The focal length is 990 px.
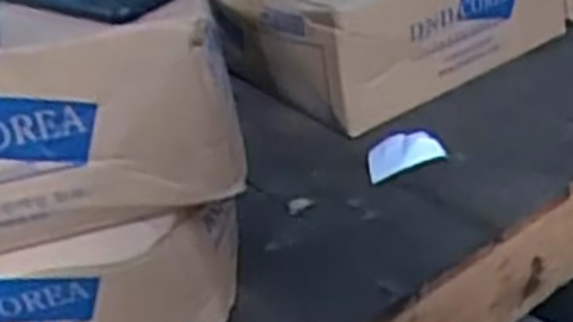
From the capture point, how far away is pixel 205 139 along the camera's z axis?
669mm

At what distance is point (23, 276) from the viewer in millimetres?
692

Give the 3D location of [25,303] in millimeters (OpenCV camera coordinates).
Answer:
(-177, 98, 708)

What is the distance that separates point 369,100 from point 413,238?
0.212 meters

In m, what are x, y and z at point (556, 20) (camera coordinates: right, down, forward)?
(0.313, -0.164, 1.116)

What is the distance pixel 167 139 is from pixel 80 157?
0.182ft

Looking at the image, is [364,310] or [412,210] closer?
[364,310]

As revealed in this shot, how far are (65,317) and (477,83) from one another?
51.2 centimetres

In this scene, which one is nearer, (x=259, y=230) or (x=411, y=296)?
(x=411, y=296)

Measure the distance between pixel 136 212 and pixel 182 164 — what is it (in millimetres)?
45

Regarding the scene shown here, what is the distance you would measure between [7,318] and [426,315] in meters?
0.308

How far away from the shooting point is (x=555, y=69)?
3.432 feet

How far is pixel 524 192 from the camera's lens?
837 millimetres

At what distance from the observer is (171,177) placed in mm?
670

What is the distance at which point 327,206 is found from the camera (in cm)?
88.0

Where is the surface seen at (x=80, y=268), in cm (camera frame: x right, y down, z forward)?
(-13.8, 7.3, 69.4)

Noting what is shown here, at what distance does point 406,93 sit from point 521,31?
0.167 metres

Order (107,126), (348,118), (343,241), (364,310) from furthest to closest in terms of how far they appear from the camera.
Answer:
(348,118) → (343,241) → (364,310) → (107,126)

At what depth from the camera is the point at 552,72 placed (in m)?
1.033

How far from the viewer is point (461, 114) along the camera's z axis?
0.986 m

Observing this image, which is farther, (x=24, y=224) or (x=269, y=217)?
(x=269, y=217)

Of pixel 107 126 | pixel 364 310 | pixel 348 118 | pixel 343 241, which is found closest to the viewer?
pixel 107 126

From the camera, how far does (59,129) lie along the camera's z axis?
65.1 cm
